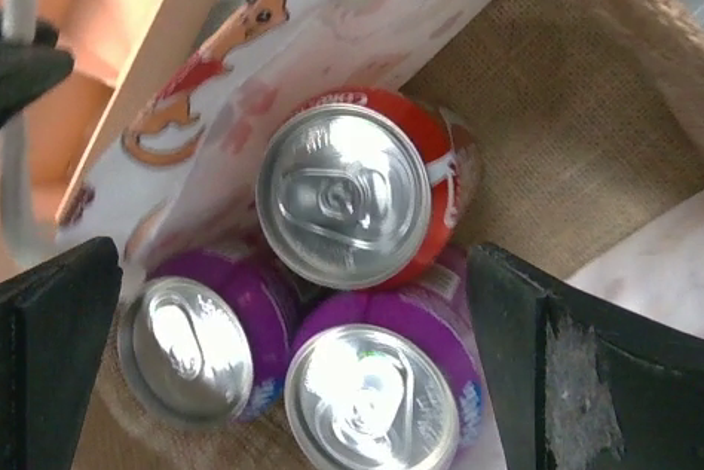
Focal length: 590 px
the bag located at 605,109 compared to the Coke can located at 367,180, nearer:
The Coke can
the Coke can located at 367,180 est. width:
6.2 cm
